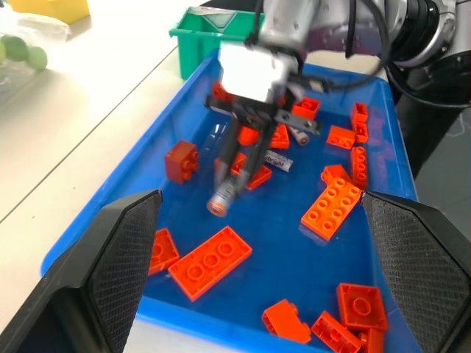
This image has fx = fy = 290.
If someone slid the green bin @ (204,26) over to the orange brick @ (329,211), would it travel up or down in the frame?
Down.
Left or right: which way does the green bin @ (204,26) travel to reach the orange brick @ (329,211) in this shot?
Right.
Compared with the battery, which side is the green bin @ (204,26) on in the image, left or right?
Left.
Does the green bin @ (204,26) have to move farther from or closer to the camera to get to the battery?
Closer.
